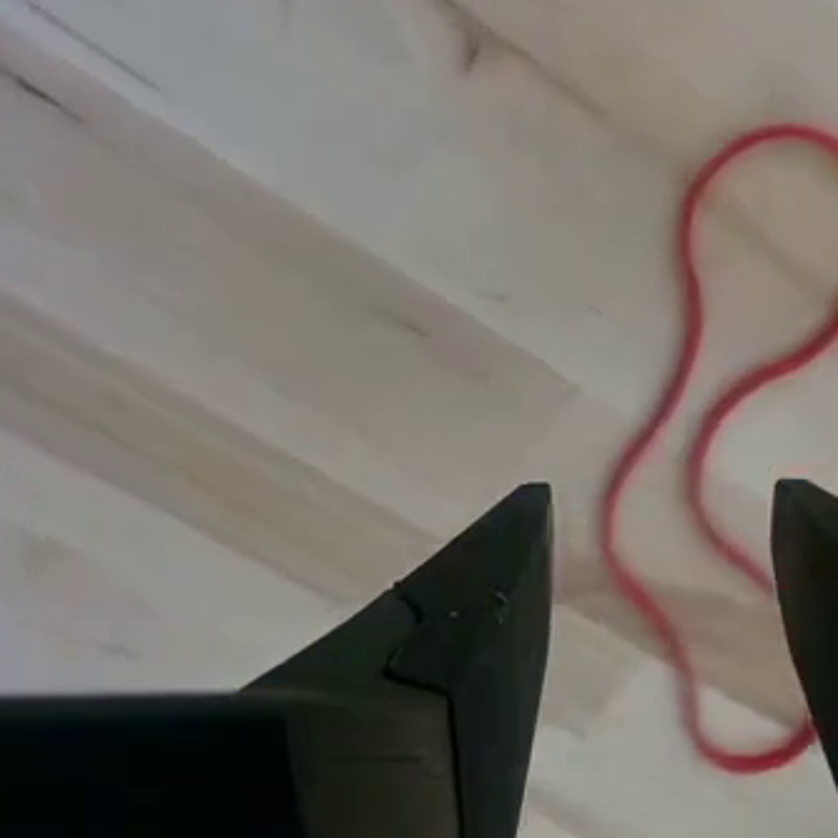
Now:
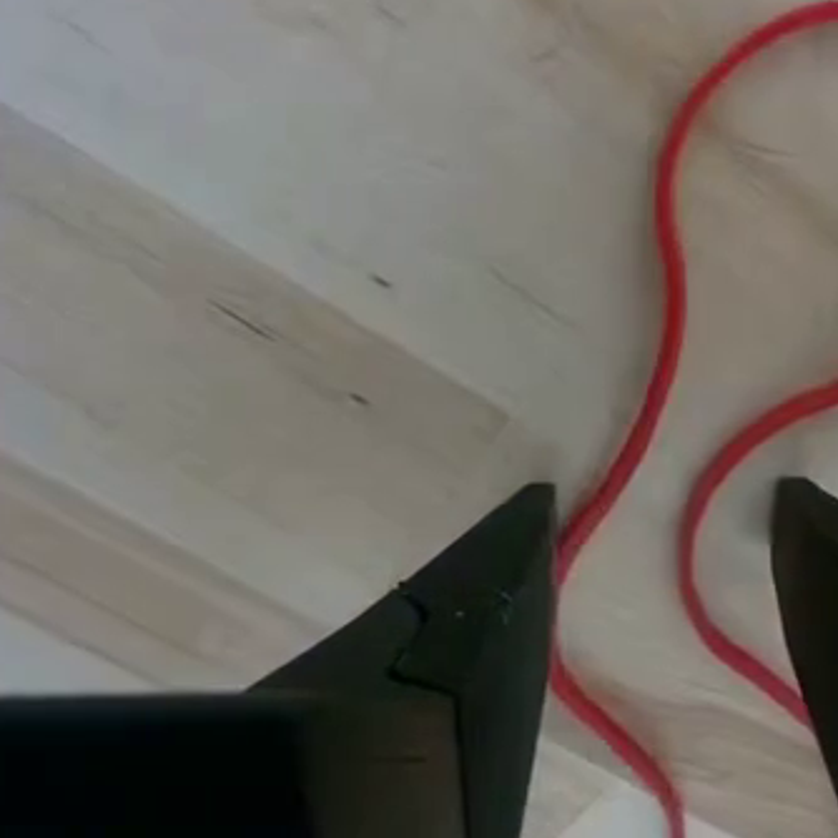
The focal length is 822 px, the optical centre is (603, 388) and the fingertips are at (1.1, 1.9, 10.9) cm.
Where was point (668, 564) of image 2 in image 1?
[683, 488]
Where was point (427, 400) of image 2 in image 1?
[526, 377]
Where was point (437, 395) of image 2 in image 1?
[533, 373]
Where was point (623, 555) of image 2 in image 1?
[654, 482]
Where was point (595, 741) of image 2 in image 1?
[632, 625]
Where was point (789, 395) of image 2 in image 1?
[758, 366]
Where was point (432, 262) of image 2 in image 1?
[533, 285]
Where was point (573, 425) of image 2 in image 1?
[623, 392]
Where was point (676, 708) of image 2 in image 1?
[688, 594]
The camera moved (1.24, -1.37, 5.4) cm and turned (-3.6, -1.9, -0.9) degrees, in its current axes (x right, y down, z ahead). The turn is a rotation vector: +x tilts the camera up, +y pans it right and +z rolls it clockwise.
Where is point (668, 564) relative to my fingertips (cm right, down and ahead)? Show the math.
Same point in image 1: (683, 488)
Lens distortion: small
Corrected for the turn = (683, 488) rotated by (3.6, 1.9, 0.9) degrees = (709, 438)
Shift in y = 438 − 564 = -126 px
Pixels from centre = 438 − 388 = 50 px
Depth = (focal length × move down − pixels from centre × move ahead) / shift = (822 × (-1.37) − 50 × 5.4) / (-126) = (-1126.14 − 270) / (-126) = -1396.14 / (-126) = 11.1 cm
Right of the camera = (x − centre x) × depth / focal length = (668 − 603) × 11.1 / 822 = 0.9 cm
Down from the camera = (y − centre y) × depth / focal length = (564 − 388) × 11.1 / 822 = 2.4 cm
From the fingertips = (right, down, depth) − fingertips = (0.9, 2.4, 11.1) − (1.1, 1.9, 10.9) = (-0.2, 0.5, 0.2) cm
Between the fingers? yes
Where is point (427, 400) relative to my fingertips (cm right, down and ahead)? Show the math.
Same point in image 1: (526, 377)
Lens distortion: small
Corrected for the turn = (526, 377) rotated by (3.6, 1.9, 0.9) degrees = (554, 324)
Shift in x = 554 − 427 = 127 px
Pixels from centre = 554 − 603 = -49 px
Depth = (focal length × move right − pixels from centre × move ahead) / shift = (822 × 1.24 − (-49) × 5.4) / 127 = (1019.28 − (-264.6)) / 127 = 1283.88 / 127 = 10.1 cm
Right of the camera = (x − centre x) × depth / focal length = (427 − 603) × 10.1 / 822 = -2.2 cm
Down from the camera = (y − centre y) × depth / focal length = (400 − 388) × 10.1 / 822 = 0.1 cm
From the fingertips = (right, down, depth) − fingertips = (-2.2, 0.1, 10.1) − (1.1, 1.9, 10.9) = (-3.3, -1.8, -0.8) cm
Between the fingers? no
